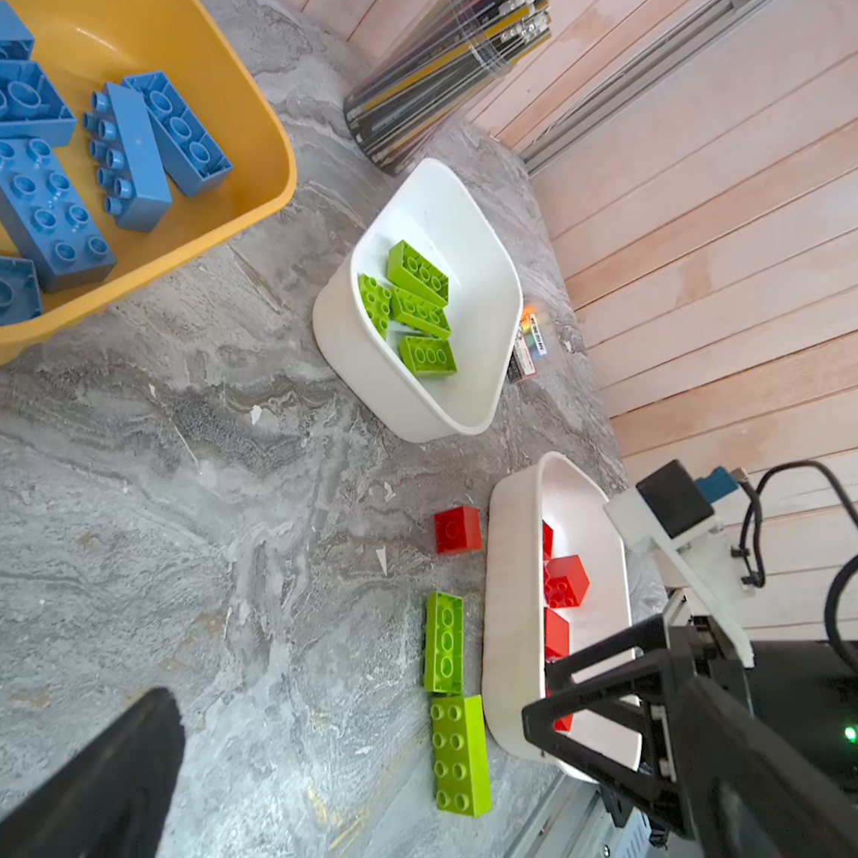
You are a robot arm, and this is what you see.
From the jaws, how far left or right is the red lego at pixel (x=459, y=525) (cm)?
right 3.1 cm
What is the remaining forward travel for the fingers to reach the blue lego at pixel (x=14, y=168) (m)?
about 0.206 m
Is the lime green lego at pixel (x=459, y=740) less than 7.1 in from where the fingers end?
no
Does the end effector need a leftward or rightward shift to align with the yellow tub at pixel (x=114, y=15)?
left
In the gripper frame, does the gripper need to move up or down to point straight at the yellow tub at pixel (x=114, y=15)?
up
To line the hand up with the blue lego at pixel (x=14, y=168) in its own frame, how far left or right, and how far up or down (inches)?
left 7.6 in, up 3.2 in
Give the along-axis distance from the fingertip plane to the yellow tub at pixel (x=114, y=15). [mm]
about 313 mm
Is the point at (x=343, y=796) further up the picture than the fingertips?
no
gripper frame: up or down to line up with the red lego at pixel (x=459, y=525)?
down
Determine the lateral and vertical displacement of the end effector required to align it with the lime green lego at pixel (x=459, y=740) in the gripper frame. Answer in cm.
right 2.5 cm, down 23.9 cm
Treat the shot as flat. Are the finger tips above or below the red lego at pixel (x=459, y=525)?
below
